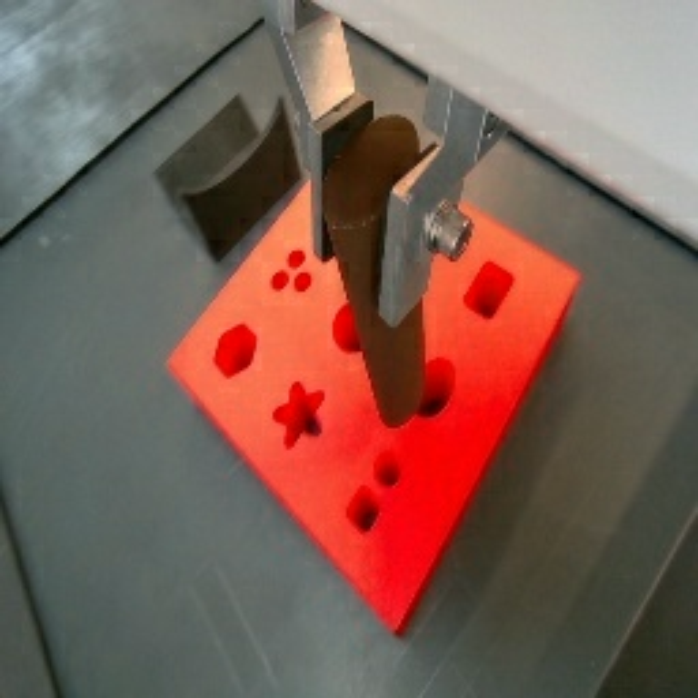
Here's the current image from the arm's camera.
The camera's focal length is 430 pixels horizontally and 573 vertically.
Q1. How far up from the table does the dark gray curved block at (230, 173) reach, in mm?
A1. Roughly 66 mm.

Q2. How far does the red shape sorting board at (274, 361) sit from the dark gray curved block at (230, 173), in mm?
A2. Roughly 161 mm.

